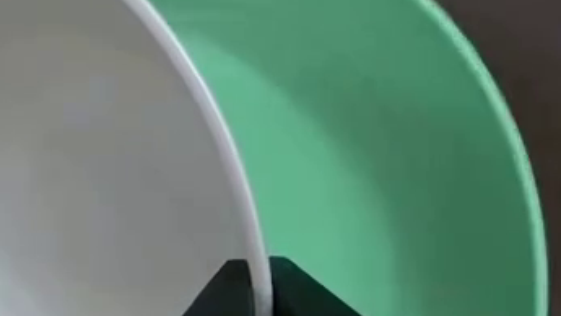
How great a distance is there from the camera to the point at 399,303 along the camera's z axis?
0.606 ft

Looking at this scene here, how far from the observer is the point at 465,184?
0.551 ft

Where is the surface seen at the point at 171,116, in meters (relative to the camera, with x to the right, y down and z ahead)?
(-0.026, -0.010, 0.122)

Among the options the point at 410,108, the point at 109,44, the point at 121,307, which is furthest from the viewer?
the point at 410,108

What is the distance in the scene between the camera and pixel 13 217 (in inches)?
5.83

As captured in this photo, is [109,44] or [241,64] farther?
[241,64]

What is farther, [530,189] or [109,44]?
[530,189]

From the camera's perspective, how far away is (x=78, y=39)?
0.123 m

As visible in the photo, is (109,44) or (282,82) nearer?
(109,44)

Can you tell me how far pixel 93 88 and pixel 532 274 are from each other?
0.414 feet

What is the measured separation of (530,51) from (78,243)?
16.0 centimetres

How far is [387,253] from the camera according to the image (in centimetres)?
18.8

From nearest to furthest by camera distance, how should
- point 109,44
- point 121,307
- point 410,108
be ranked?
point 109,44 < point 121,307 < point 410,108

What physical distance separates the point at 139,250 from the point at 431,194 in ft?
0.316

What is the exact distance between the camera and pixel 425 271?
18.1 centimetres

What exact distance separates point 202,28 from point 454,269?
0.121 metres

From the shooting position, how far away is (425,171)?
0.180 m

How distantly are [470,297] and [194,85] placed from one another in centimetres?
11.8

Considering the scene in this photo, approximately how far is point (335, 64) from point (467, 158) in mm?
55

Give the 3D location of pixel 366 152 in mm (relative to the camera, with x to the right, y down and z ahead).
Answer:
(30, -2, 192)

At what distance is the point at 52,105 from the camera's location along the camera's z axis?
13.6 cm

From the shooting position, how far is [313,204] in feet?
0.642

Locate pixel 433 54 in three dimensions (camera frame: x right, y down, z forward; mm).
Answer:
(44, -30, 166)
